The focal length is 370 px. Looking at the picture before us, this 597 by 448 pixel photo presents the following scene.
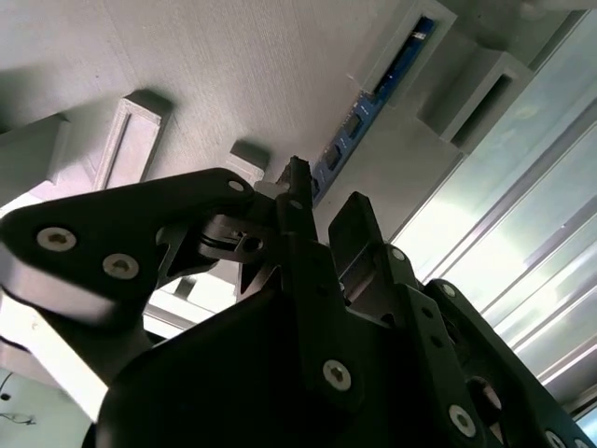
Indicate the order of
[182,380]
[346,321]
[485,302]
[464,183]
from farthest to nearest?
[485,302], [464,183], [346,321], [182,380]

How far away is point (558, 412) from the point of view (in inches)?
3.44

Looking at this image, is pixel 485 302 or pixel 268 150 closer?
pixel 268 150

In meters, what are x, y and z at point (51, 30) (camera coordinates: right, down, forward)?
(-0.096, -0.075, 0.143)

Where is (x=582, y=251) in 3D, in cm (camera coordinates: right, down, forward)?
(15.5, 1.7, 19.8)

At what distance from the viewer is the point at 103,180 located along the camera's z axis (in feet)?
0.535

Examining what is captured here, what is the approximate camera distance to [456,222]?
0.624ft

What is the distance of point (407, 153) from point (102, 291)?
14.0cm

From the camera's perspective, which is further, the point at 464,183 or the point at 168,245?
the point at 464,183

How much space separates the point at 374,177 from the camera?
0.573 ft

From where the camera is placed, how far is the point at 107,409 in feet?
0.178

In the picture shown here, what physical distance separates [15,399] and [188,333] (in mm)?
1862

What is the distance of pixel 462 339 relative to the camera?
105 millimetres

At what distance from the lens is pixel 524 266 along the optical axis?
204mm

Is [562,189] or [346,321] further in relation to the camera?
[562,189]

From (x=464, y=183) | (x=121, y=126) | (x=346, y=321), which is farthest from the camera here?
(x=464, y=183)

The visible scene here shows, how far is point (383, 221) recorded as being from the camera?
0.612ft

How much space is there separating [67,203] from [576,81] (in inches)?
7.60

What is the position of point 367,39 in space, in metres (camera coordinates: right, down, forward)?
(0.028, -0.071, 0.145)

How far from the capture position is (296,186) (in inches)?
5.12

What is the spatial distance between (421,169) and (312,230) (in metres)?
0.086

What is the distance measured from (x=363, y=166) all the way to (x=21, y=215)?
133mm

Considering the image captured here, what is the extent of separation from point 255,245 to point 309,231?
0.066ft
